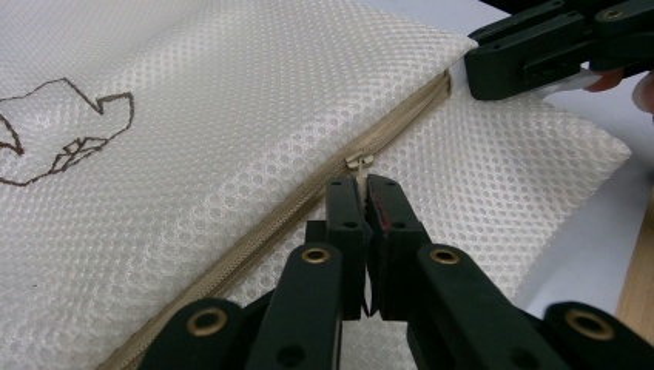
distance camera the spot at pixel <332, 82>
137 millimetres.
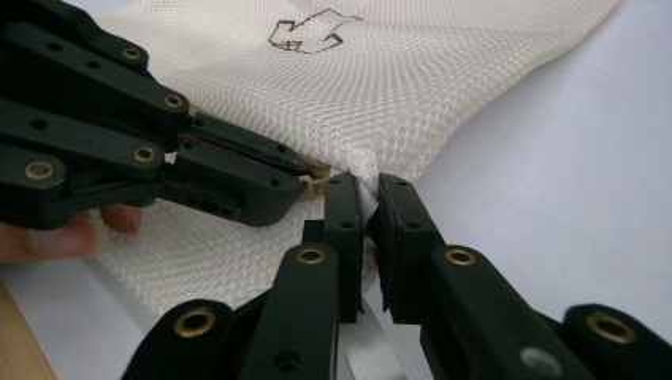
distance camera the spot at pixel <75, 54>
103 millimetres.
